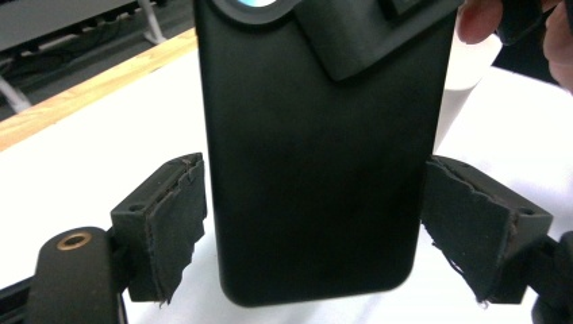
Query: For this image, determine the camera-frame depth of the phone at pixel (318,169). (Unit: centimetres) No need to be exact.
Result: It's 10 centimetres away.
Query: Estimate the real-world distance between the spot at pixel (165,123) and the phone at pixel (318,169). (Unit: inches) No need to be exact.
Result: About 11 inches, straight-line.
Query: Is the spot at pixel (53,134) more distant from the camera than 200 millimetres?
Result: yep
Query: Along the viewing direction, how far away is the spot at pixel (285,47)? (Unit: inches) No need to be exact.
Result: It's 3 inches away.
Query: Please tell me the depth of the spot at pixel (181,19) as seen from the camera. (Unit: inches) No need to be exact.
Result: It's about 76 inches away.
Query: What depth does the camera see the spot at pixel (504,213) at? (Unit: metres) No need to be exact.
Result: It's 0.06 metres away.
